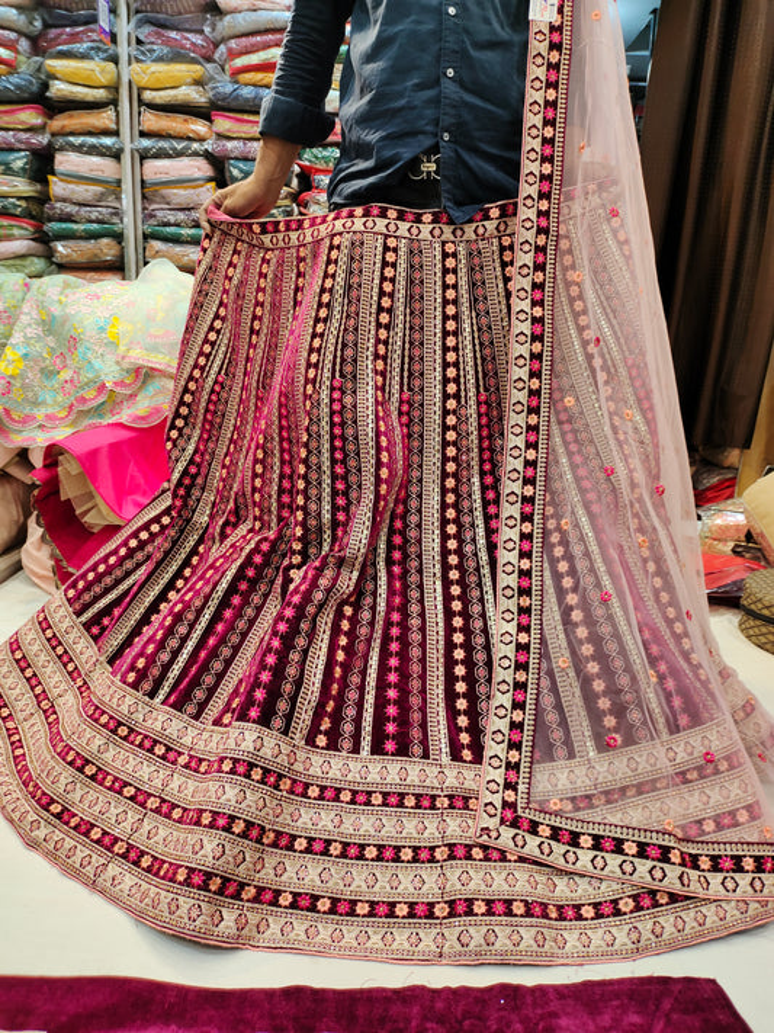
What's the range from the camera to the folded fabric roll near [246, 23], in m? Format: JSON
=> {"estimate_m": 3.312}
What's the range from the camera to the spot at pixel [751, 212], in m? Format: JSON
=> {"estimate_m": 2.873}
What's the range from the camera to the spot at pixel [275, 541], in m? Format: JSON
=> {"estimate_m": 1.908}
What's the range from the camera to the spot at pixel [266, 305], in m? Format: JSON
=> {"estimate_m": 2.029}
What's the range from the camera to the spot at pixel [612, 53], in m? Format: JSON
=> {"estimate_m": 1.691}
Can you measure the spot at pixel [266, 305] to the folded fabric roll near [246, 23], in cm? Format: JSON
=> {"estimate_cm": 179.5}
